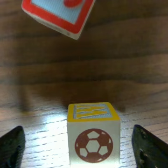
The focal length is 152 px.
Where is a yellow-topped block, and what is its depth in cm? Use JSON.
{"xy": [93, 135], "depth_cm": 8.3}
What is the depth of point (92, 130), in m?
0.082
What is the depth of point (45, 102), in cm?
11.1
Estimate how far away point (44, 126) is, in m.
0.115
